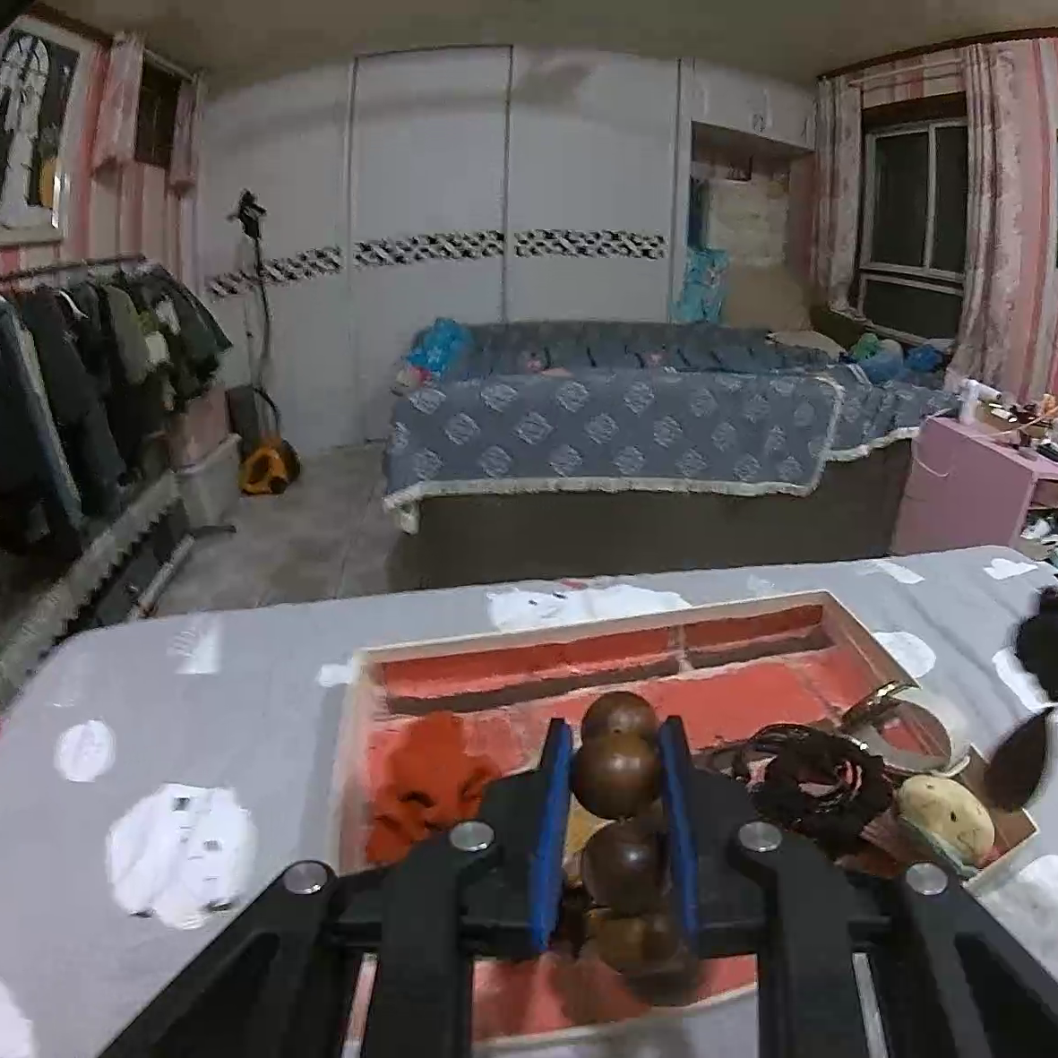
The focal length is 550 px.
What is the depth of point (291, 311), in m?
2.536
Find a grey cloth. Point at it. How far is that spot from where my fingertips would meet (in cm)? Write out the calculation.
Where the fingertips would meet: pixel (610, 732), depth ≈ 13.1 cm
Grey cloth: pixel (598, 426), depth ≈ 138.7 cm
Forward = object depth - fingertip depth = 138.7 - 13.1 = 125.6 cm
Right of the fingertips ≈ -3.3 cm
Down from the fingertips ≈ -45.3 cm
Total distance = sqrt(forward^2 + right^2 + down^2) = sqrt(125.6^2 + (-3.3)^2 + (-45.3)^2) = 133.6 cm
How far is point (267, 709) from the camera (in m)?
0.306
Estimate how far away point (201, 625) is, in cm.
37.3
